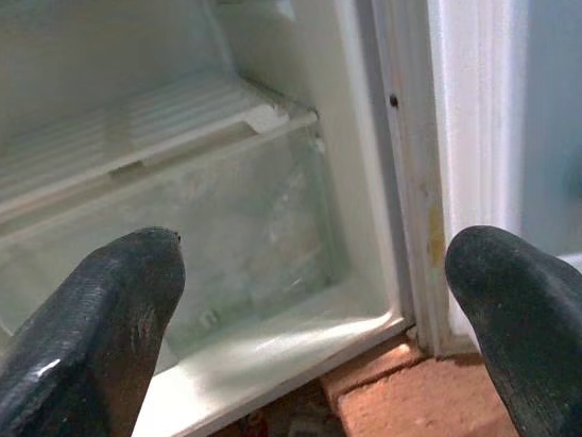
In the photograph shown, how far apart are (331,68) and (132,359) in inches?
13.29

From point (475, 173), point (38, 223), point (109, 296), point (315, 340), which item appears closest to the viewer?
point (109, 296)

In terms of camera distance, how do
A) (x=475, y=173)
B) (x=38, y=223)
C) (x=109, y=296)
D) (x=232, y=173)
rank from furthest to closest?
(x=232, y=173), (x=38, y=223), (x=475, y=173), (x=109, y=296)

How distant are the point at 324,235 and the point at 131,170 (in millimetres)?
235

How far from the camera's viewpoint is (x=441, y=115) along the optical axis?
11.47 inches

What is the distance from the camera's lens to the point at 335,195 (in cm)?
48.6

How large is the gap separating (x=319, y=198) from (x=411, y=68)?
0.22m

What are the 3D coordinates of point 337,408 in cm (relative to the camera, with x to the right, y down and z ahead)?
(5.3, 21.8, 48.9)

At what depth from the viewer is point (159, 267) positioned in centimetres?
8.6

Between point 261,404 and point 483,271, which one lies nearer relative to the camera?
point 483,271

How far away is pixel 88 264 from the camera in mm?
74

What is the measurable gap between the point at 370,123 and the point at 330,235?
194 mm

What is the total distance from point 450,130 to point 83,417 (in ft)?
0.92

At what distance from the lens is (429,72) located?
11.18 inches

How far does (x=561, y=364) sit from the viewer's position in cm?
6.6

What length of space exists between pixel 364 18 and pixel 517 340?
286 millimetres

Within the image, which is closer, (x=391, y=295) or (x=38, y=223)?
(x=38, y=223)

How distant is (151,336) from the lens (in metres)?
0.08

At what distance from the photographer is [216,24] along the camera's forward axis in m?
0.58

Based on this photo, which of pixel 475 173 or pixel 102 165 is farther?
pixel 102 165

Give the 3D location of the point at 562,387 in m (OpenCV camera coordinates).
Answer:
(0.042, 0.026, 0.066)

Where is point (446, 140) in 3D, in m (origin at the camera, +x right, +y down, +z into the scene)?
(0.107, -0.054, 0.298)

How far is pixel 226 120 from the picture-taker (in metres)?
0.41
